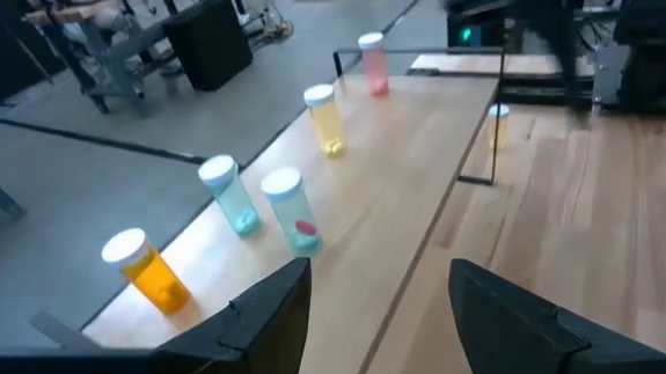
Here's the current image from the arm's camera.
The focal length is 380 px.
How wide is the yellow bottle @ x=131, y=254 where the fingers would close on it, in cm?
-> 2.3 cm.
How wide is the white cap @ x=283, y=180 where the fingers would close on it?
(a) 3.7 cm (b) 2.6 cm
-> b
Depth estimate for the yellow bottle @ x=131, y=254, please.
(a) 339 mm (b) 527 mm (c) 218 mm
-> c
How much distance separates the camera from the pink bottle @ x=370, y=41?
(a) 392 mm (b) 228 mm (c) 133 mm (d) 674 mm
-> a
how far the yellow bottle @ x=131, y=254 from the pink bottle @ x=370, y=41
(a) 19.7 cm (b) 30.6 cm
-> b
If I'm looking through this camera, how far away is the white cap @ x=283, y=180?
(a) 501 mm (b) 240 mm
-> b
